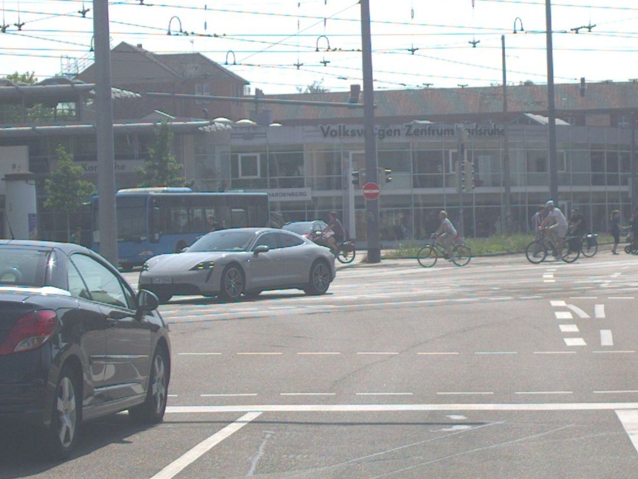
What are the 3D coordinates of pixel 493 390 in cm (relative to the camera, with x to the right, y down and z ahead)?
(159, 136, 1821)

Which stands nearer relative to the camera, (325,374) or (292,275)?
(325,374)

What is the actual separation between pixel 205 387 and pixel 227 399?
1193 millimetres

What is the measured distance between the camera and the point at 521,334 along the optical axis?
1061 inches

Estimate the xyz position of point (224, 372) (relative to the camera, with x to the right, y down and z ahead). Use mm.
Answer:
(-960, 1348, 20369)

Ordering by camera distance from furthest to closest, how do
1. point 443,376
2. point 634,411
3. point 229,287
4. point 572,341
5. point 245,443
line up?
point 229,287 > point 572,341 > point 443,376 > point 634,411 > point 245,443

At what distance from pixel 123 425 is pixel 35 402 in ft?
9.79

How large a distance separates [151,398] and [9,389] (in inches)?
92.7

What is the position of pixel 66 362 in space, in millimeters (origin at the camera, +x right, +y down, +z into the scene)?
(-1558, 750, 12321)

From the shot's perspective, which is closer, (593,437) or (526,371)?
(593,437)

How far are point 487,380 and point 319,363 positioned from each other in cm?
271

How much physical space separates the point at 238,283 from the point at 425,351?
576 inches

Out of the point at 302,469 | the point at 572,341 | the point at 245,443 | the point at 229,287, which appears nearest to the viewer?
the point at 302,469

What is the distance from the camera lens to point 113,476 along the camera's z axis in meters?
11.9

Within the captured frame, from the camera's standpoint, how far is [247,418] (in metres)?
15.6

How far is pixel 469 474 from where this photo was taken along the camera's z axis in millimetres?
11829

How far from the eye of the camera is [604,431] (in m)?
14.7

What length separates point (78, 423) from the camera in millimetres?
12614

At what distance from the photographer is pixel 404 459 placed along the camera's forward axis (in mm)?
12661

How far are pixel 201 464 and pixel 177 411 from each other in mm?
2578

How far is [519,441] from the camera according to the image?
13.9 meters

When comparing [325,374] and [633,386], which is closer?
[633,386]

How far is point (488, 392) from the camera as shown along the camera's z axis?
1797cm
